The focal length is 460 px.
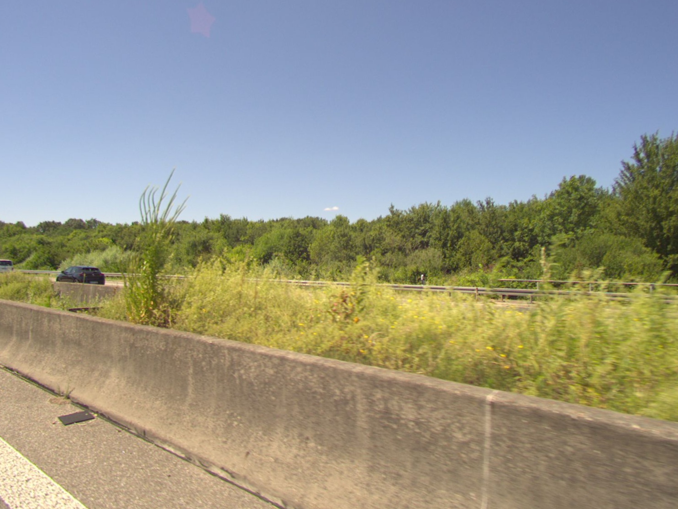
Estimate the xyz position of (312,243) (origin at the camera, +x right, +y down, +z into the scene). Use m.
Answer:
(-3.73, -1.47, 62.32)

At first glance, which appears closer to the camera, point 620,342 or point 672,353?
point 620,342

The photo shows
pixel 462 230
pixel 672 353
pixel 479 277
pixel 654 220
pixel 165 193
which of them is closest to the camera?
pixel 672 353

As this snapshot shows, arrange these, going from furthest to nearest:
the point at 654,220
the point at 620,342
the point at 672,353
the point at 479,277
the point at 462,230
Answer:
the point at 462,230, the point at 654,220, the point at 479,277, the point at 672,353, the point at 620,342

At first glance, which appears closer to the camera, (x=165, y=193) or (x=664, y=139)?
(x=165, y=193)

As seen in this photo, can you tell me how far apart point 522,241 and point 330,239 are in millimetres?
22036

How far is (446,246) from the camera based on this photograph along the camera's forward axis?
4601 centimetres

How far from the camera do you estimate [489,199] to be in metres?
52.4

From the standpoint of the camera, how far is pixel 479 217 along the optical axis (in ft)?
168

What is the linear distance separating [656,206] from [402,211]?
2142 centimetres

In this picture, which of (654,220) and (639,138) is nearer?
(654,220)

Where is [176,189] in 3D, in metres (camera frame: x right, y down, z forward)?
(-1.61, -0.63, 4.40)

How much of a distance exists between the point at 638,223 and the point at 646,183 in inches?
109

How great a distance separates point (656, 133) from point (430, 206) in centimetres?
1963

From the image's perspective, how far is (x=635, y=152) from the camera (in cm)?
3568

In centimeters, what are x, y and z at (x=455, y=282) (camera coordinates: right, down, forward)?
(107, 25, 433)

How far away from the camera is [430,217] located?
4892 cm

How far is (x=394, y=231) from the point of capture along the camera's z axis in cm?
4792

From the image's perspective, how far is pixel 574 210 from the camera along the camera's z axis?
3819cm

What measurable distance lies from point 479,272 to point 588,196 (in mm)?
19720

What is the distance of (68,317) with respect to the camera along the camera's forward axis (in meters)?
9.98

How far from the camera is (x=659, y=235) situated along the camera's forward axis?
33104 mm

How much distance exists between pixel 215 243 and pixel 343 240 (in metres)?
23.7
